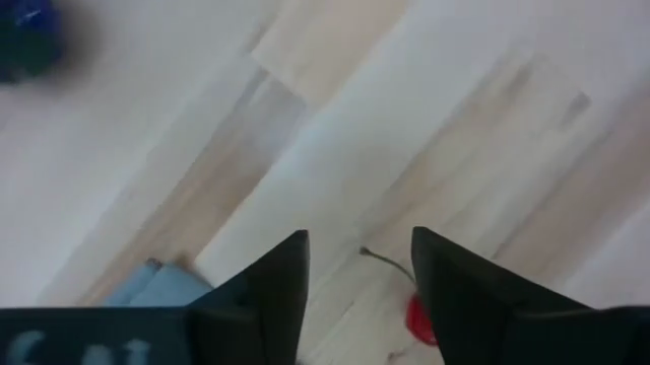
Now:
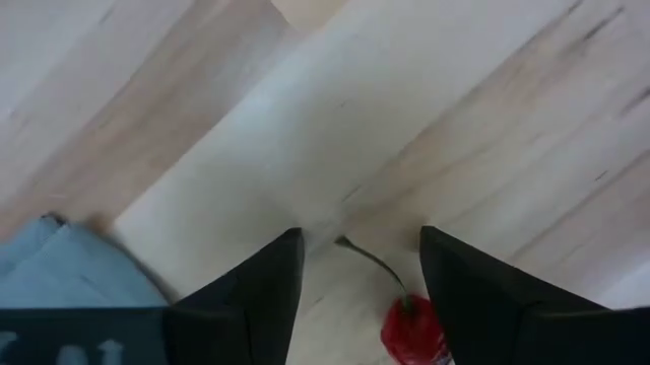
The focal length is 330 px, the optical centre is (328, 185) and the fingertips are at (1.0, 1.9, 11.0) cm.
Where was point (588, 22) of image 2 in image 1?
[514, 68]
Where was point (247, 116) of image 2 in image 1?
[284, 167]
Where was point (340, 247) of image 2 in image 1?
[364, 257]
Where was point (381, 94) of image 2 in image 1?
[377, 140]
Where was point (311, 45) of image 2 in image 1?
[323, 113]
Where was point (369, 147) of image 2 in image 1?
[373, 179]
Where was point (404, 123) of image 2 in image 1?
[396, 157]
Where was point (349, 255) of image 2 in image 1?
[371, 263]
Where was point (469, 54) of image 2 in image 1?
[435, 103]
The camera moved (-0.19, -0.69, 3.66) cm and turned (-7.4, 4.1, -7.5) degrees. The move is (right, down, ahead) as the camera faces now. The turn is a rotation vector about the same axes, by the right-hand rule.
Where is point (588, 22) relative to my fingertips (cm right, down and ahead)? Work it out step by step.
Match in image 1: (514, 68)
Lens distortion: small
With the camera's turn undone = (514, 68) rotated by (7.4, -4.1, 7.5) degrees = (509, 48)
Disparity in x = 509 - 588 = -79 px
Pixels from centre = 509 - 328 = 181 px
Depth = (focal length * move right - pixels from centre * move ahead) / disparity = (330 * (-0.19) - 181 * 3.66) / (-79) = (-62.7 - 662.46) / (-79) = -725.16 / (-79) = 9.2 cm
Right of the camera = (x - centre x) * depth / focal length = (588 - 328) * 9.2 / 330 = 7.2 cm
Down from the camera = (y - centre y) * depth / focal length = (22 - 185) * 9.2 / 330 = -4.5 cm
From the fingertips = (right, down, depth) - fingertips = (7.2, -4.5, 9.2) - (1.0, 1.9, 11.0) = (6.2, -6.4, -1.8) cm
Would the fingertips close on that exact spot? no
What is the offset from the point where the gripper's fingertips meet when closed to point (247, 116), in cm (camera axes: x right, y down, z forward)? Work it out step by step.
Match in image 1: (284, 167)
Lens distortion: small, but the point shifts too little to triangulate reliably
Estimated depth ~ 9.8 cm
Right of the camera = (x - centre x) * depth / focal length = (247 - 328) * 9.8 / 330 = -2.4 cm
Down from the camera = (y - centre y) * depth / focal length = (116 - 185) * 9.8 / 330 = -2.0 cm
From the fingertips = (right, down, depth) - fingertips = (-2.4, -2.0, 9.8) - (1.0, 1.9, 11.0) = (-3.4, -3.9, -1.2) cm
Would the fingertips close on that exact spot? no
